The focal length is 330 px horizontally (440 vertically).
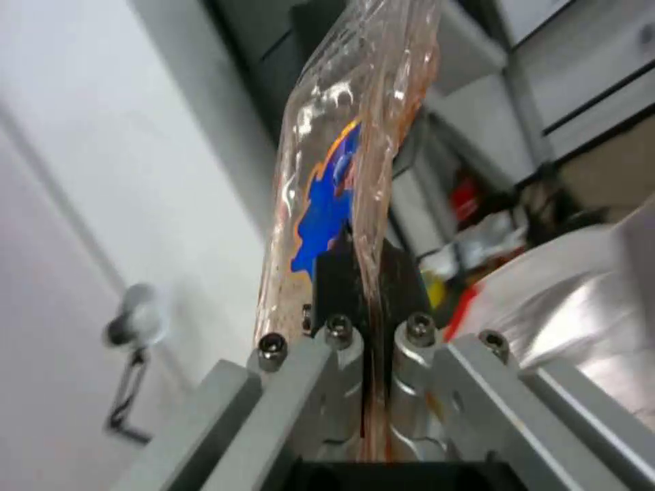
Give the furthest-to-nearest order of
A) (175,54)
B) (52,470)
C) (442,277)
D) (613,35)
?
(613,35)
(442,277)
(52,470)
(175,54)

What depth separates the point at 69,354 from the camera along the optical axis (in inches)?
40.41

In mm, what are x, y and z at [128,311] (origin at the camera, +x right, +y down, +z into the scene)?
(-488, 124, 796)

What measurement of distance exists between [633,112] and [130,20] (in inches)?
122.25

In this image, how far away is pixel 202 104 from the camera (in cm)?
81.4

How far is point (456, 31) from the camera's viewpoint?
4.843 feet

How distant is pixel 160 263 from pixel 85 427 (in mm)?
509

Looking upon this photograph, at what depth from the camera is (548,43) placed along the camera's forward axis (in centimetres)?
234.5

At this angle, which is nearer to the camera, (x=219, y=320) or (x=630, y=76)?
(x=219, y=320)

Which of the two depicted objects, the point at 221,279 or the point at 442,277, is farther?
the point at 442,277

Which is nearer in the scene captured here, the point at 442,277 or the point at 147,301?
the point at 147,301

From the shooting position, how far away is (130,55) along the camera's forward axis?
2.438 ft

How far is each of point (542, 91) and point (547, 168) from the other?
46.0 cm

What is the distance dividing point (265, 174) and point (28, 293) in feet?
2.63

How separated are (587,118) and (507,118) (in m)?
0.55

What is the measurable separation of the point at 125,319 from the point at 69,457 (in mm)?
538

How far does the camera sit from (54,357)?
1023mm

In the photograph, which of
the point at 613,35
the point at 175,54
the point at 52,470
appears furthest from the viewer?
the point at 613,35

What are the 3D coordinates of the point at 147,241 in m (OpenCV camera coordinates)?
(-0.506, -0.004, 0.915)

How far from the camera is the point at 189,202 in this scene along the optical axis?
32.90 inches

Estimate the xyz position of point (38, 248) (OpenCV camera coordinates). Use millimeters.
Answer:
(-896, 12, 1007)

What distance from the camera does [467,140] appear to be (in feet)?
8.79

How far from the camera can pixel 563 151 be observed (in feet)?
8.44
